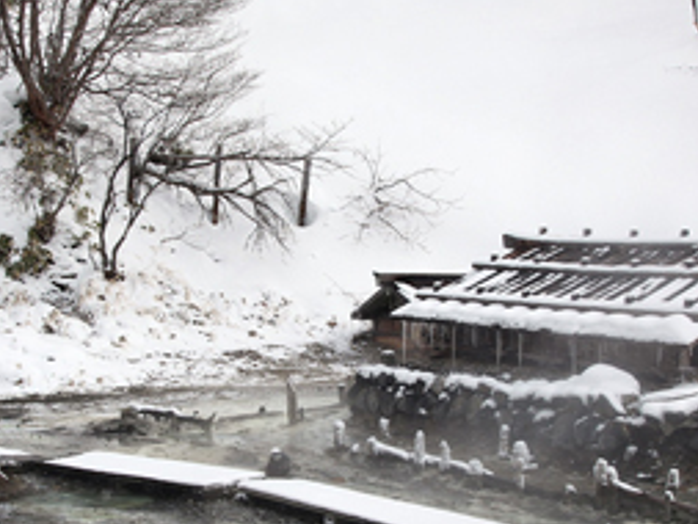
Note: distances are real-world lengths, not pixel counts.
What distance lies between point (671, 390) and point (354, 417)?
6.15 meters

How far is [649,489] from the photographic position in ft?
46.3

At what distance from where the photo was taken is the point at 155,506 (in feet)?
44.7

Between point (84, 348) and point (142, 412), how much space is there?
267 inches

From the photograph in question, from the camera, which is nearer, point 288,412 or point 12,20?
point 288,412

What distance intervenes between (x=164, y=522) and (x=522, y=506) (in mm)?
4325

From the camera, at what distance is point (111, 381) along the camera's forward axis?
23836 mm

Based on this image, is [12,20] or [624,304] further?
[12,20]

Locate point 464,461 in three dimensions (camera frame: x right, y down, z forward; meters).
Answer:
(1.63, 2.83, 15.90)

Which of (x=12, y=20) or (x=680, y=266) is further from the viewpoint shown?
(x=12, y=20)

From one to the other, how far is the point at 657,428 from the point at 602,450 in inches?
30.3

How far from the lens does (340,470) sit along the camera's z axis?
1573 cm

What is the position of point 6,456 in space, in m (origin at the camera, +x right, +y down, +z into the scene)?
(-4.83, 2.75, 15.62)

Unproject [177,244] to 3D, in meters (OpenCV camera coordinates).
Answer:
(-4.88, -0.49, 32.07)

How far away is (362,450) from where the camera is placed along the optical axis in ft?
54.3

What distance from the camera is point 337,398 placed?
22115mm

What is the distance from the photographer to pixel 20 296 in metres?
27.0

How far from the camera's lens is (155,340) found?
27.0m

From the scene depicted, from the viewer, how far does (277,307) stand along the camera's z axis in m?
30.3

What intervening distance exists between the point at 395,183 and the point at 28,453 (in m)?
19.9

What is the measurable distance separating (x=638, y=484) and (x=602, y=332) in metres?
2.80
